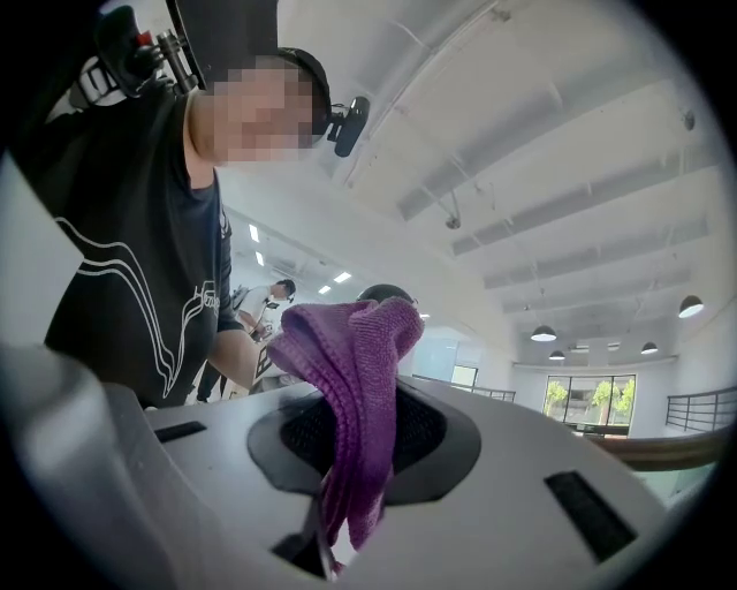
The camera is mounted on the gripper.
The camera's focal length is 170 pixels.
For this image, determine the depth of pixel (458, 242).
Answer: 12.3 ft
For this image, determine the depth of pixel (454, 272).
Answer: 13.5 ft
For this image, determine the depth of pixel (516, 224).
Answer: 8.7 ft
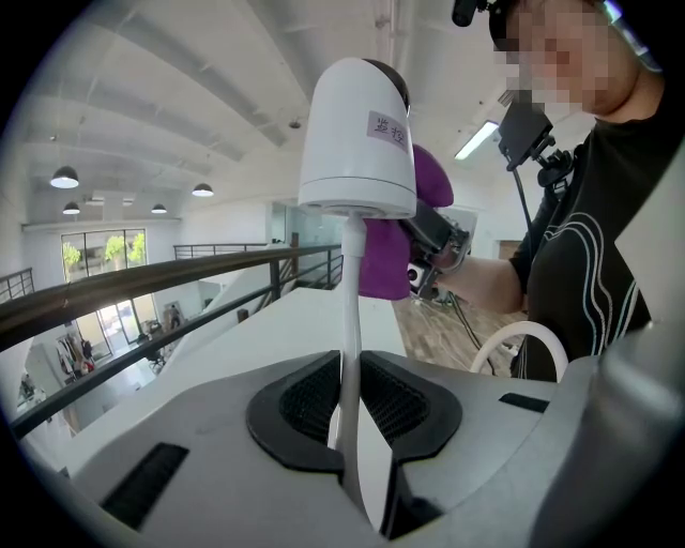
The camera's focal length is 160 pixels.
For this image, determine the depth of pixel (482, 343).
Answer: 5.9 ft
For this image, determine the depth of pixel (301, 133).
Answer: 11.9 ft
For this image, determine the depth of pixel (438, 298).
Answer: 10.9 ft
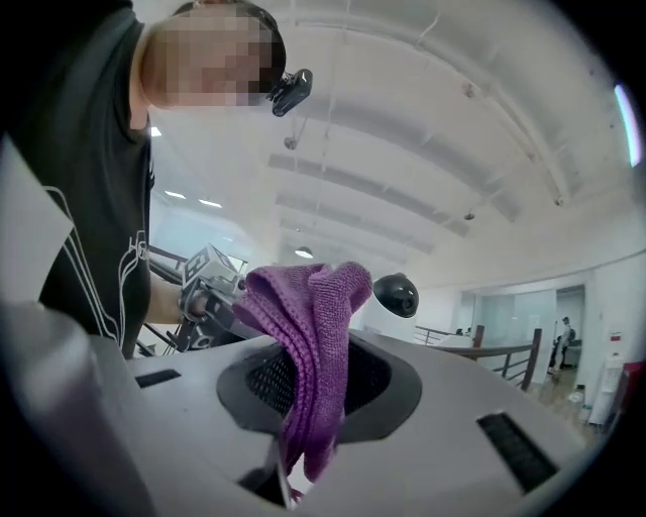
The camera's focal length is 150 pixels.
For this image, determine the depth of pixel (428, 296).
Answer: 17.3 ft
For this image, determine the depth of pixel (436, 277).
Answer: 16.6 ft
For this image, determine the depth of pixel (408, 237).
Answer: 15.4 ft
